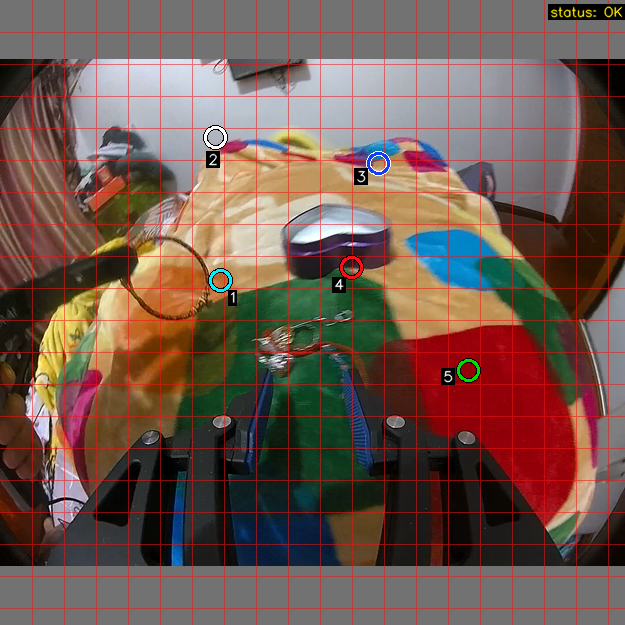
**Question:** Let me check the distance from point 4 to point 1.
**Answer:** 12.7 centimeters

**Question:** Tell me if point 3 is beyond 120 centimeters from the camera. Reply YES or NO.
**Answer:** NO

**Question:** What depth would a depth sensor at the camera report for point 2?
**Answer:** 114.1 centimeters

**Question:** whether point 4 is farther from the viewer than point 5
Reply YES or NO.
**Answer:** YES

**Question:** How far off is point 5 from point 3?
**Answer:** 66.9 centimeters

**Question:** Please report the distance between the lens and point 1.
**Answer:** 23.0 centimeters

